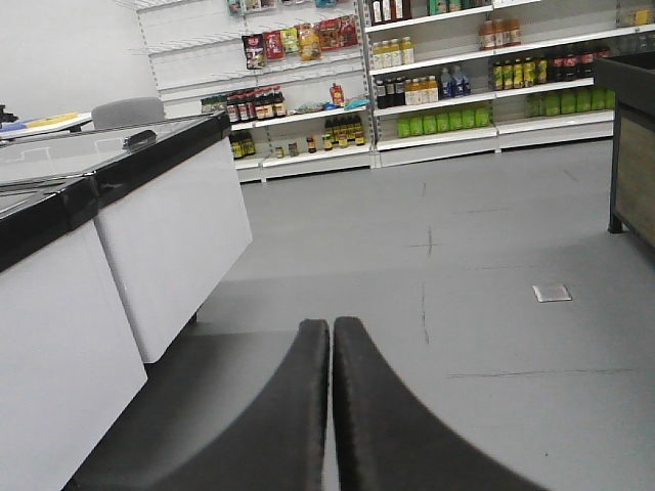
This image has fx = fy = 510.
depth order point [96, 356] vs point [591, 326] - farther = point [591, 326]
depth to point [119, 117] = 3.06 m
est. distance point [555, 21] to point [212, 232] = 3.28 m
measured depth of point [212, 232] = 1.66 m
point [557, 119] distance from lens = 3.76 m
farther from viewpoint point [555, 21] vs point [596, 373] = point [555, 21]
